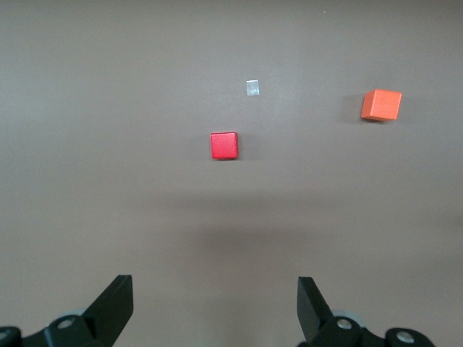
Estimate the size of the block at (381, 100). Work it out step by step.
Physical size ≈ 5.3 cm
Edge pixels: (379, 120), (383, 89)
Size in the image = √((383 - 379)² + (120 - 89)²) = 31 px
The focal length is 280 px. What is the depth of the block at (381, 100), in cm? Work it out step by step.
Distance from the camera = focal length × physical size / size in the image = 280 × 5.3 / 31 = 47.9 cm
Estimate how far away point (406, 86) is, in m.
0.542
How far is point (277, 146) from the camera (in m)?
0.577
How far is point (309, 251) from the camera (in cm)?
60.5
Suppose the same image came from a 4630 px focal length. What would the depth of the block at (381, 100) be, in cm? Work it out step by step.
Distance from the camera = focal length × physical size / size in the image = 4630 × 5.3 / 31 = 791.6 cm
